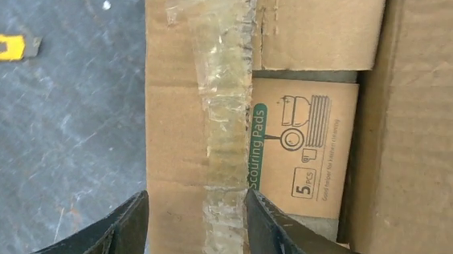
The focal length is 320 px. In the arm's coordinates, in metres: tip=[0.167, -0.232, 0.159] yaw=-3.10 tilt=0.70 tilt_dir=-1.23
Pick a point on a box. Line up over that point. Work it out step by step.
Box: pixel (398, 200)
Spot straight below the gripper: (202, 189)
Gap right in the image: about 0.094 m
Gap up in the image: about -0.003 m
Image right, in the arm's axes = (cos(yaw), sin(yaw)) = (cos(-3.10), sin(-3.10)) = (-0.999, -0.042)
Image up, in the arm's axes = (-sin(yaw), cos(yaw)) = (0.042, -0.999)
Move = gap right * image right + gap up * image up = 0.094 * (-0.999, -0.042) + (-0.003) * (0.042, -0.999) = (-0.094, -0.001) m
New position = tip + move = (0.167, -0.232) + (-0.094, -0.001) = (0.073, -0.233) m
Distance to move = sqrt((-0.094)^2 + (-0.001)^2) = 0.094 m
Lined up to begin with (within 0.02 m)? 0.094 >= 0.02, so no
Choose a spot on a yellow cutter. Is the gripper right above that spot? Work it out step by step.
Yellow cutter: pixel (2, 47)
Spot straight below the gripper: (202, 189)
Gap right in the image: about -0.235 m
Gap up in the image: about 0.092 m
Image right, in the arm's axes = (cos(yaw), sin(yaw)) = (cos(-3.10), sin(-3.10)) = (-0.999, -0.042)
Image up, in the arm's axes = (-sin(yaw), cos(yaw)) = (0.042, -0.999)
Move = gap right * image right + gap up * image up = -0.235 * (-0.999, -0.042) + 0.092 * (0.042, -0.999) = (0.239, -0.082) m
New position = tip + move = (0.167, -0.232) + (0.239, -0.082) = (0.406, -0.314) m
Distance to move = sqrt(0.239^2 + (-0.082)^2) = 0.253 m
Lined up (within 0.02 m)? 0.253 >= 0.02, so no
